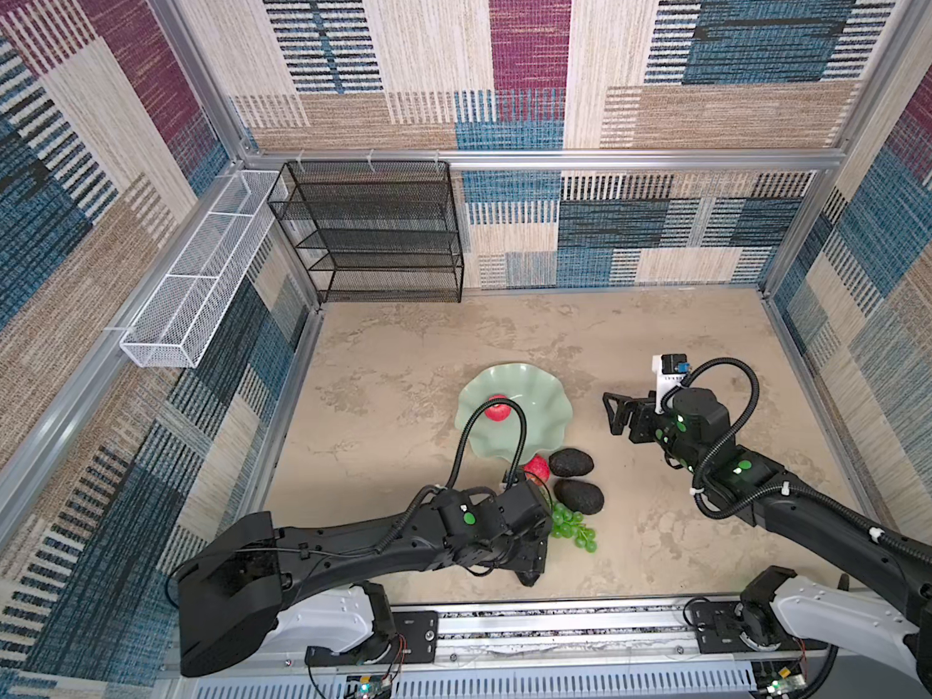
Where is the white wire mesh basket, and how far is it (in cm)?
(175, 325), 71.6 cm
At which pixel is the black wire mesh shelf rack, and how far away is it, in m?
(372, 230), 1.127 m
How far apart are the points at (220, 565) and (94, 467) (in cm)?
35.2
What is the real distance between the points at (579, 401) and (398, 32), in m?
0.768
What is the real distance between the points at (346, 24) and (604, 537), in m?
0.976
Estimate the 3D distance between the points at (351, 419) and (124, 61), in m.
0.696
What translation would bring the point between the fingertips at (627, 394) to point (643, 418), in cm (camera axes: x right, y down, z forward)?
0.3, 2.5, -10.4
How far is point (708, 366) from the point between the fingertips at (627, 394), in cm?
17.3
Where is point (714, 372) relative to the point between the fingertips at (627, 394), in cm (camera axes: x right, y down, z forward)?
9.9, -4.8, -13.4
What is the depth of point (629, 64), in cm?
84.3
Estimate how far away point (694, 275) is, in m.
1.250
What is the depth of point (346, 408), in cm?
102.4
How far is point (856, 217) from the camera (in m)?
0.945
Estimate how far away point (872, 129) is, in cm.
90.1
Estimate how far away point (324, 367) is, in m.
1.099
